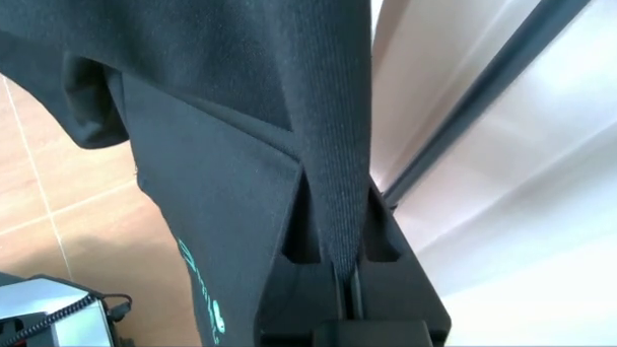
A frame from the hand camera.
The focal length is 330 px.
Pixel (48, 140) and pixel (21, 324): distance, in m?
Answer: 0.695 m
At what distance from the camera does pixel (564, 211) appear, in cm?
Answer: 51.6 cm
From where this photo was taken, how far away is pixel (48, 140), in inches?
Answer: 45.0 in
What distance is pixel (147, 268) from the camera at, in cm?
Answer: 99.8 cm
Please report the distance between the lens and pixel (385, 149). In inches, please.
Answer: 31.4 in
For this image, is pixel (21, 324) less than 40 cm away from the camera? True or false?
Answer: false
